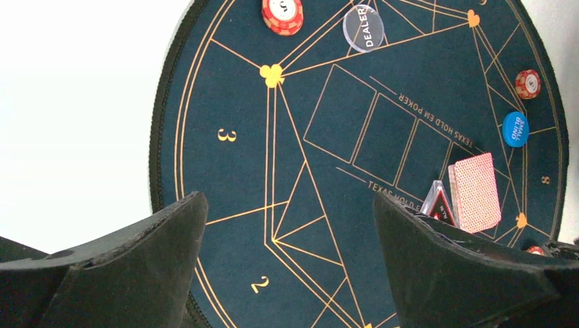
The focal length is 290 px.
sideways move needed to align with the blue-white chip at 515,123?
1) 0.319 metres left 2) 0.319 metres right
2
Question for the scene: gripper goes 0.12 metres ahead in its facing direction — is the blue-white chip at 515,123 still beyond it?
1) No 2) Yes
2
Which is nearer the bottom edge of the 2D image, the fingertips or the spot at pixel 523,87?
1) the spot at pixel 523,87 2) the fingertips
2
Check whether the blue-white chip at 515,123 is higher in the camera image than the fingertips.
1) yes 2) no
1
